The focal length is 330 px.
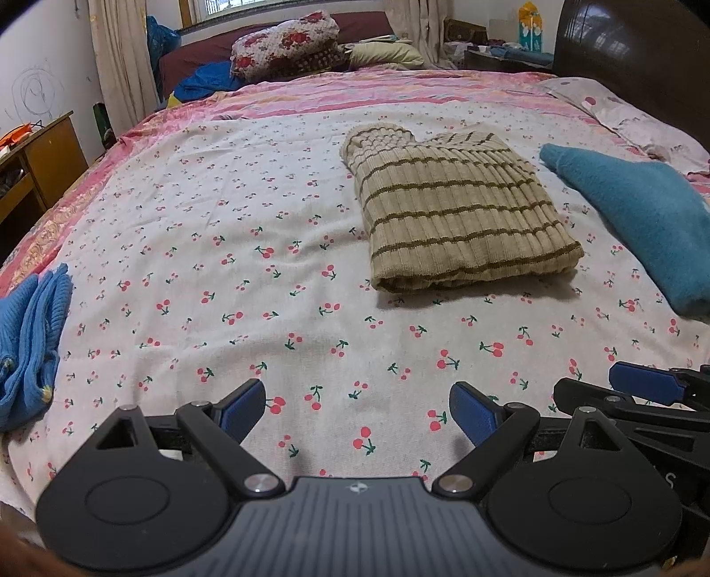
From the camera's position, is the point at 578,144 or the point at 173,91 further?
the point at 173,91

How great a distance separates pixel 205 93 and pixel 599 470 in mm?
2018

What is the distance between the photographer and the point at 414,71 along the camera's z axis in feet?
2.947

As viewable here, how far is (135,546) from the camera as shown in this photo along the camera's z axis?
35 mm

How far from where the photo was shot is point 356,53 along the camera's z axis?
1.306 metres

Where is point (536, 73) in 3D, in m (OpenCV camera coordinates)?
(0.767, -1.015, 0.992)

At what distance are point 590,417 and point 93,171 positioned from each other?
104.2 centimetres

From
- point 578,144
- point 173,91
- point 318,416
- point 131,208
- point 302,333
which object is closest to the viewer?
point 318,416

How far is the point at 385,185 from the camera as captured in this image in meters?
0.271

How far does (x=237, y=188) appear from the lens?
14.64 inches

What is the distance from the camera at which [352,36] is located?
147.7cm

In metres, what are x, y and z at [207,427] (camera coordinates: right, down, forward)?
(-0.041, 0.032, 0.080)

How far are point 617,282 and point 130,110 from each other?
7.978 ft

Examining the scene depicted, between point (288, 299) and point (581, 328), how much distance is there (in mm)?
255

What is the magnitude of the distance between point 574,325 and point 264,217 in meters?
0.316

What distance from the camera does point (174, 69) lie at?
145.7cm

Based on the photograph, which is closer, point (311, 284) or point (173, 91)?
point (311, 284)

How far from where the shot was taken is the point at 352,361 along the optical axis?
0.235m

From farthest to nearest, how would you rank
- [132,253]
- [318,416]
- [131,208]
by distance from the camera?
[131,208] > [132,253] > [318,416]

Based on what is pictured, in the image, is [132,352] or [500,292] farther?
[500,292]

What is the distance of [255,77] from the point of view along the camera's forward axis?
1.300 m

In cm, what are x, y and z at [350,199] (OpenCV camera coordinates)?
(-0.9, -12.1, 35.1)

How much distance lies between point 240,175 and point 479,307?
34.1cm
